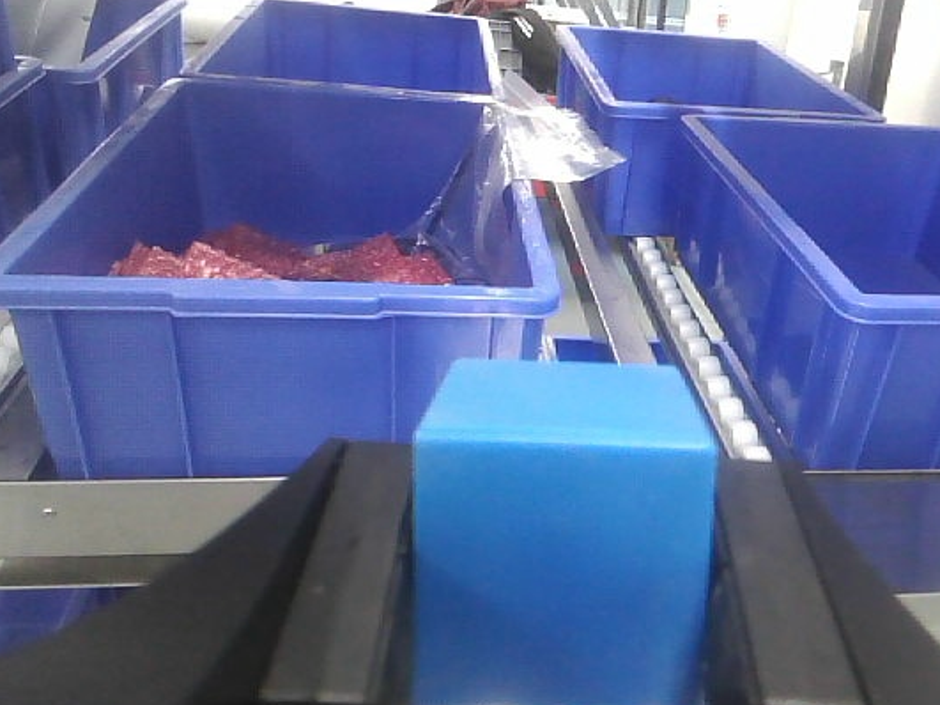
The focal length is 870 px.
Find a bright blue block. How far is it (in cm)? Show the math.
Location: (565, 539)
Edge pixels: (415, 533), (712, 543)
Size in the image = √((712 - 415)² + (543 - 533)²) = 297 px
Real size ≈ 3.4 cm
Depth = focal length · real size / size in the image = 870 · 3.4 / 297 = 10.0 cm
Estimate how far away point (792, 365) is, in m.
0.71
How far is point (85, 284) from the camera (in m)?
0.52
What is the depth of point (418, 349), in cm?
57.8
